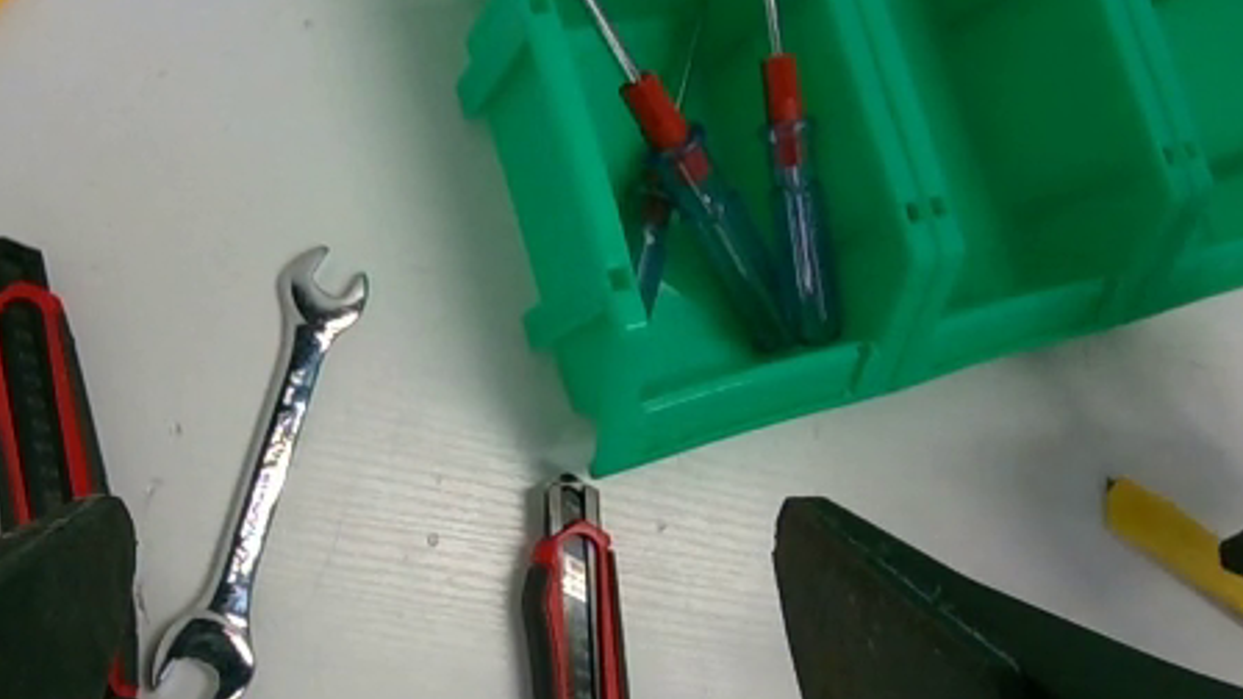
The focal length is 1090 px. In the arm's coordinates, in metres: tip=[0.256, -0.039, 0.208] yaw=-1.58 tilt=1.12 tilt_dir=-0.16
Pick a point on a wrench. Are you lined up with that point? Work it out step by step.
Wrench: pixel (212, 636)
Spot straight below the gripper: (278, 584)
Offset right in the picture ≈ -0.020 m
Offset up in the picture ≈ -0.016 m
Picture right, in the arm's axes = (cos(yaw), sin(yaw)) = (cos(-1.58), sin(-1.58)) = (-0.009, -1.000)
Picture up, in the arm's axes = (-sin(yaw), cos(yaw)) = (1.000, -0.009)
Move = offset right × picture right + offset up × picture up = -0.020 × (-0.009, -1.000) + (-0.016) × (1.000, -0.009) = (-0.016, 0.020) m
Target = tip + move = (0.256, -0.039) + (-0.016, 0.020) = (0.240, -0.019) m
Distance to move = √((-0.016)² + 0.020²) = 0.026 m
Lined up (within 0.02 m)? 0.026 ≥ 0.02, so no
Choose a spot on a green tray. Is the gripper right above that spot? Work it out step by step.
Green tray: pixel (1069, 18)
Spot straight below the gripper: (278, 584)
Offset right in the picture ≈ 0.281 m
Offset up in the picture ≈ 0.211 m
Picture right, in the arm's axes = (cos(yaw), sin(yaw)) = (cos(-1.58), sin(-1.58)) = (-0.009, -1.000)
Picture up, in the arm's axes = (-sin(yaw), cos(yaw)) = (1.000, -0.009)
Move = offset right × picture right + offset up × picture up = 0.281 × (-0.009, -1.000) + 0.211 × (1.000, -0.009) = (0.208, -0.283) m
Target = tip + move = (0.256, -0.039) + (0.208, -0.283) = (0.464, -0.322) m
Distance to move = √(0.208² + (-0.283)²) = 0.351 m
Lined up (within 0.02 m)? 0.351 ≥ 0.02, so no
